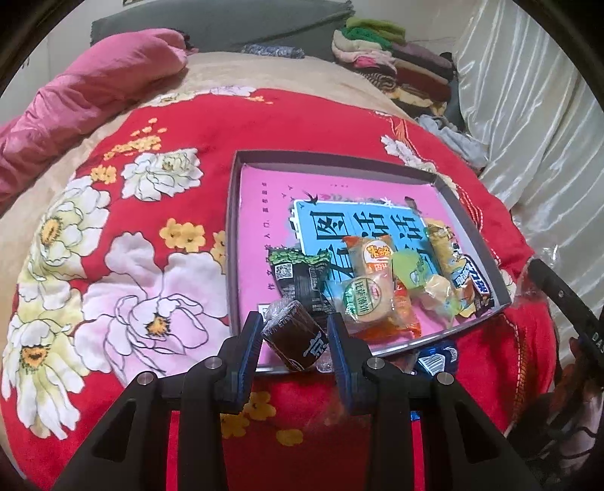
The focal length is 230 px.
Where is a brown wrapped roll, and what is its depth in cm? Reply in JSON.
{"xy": [293, 340], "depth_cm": 11.5}
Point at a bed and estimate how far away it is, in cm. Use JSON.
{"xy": [196, 113], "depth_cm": 33.6}
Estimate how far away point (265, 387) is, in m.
0.13
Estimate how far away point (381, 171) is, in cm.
29.5
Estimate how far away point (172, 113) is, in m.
0.33
